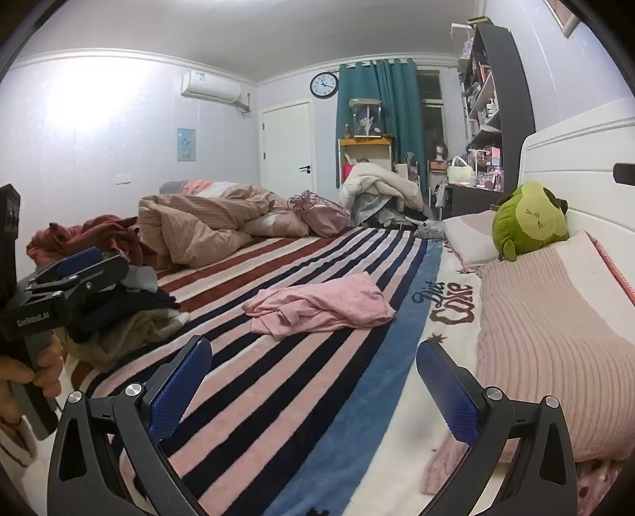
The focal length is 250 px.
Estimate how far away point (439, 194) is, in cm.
178.8
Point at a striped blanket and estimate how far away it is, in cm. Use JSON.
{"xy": [285, 423], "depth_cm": 26.1}
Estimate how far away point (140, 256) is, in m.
0.398
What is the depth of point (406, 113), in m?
2.453
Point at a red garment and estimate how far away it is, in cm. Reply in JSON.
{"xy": [106, 232], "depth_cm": 32.7}
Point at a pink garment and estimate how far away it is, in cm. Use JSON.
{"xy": [351, 301], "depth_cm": 49.4}
